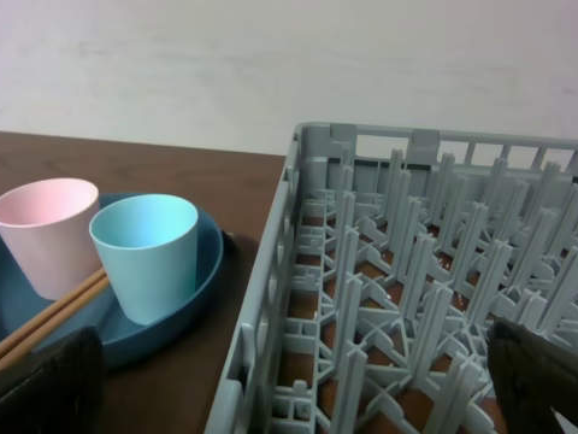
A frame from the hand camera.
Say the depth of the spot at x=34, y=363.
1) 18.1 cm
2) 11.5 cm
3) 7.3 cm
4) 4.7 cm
3
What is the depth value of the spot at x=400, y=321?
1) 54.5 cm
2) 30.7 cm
2
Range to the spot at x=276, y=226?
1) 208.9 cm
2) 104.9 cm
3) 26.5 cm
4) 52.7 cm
3
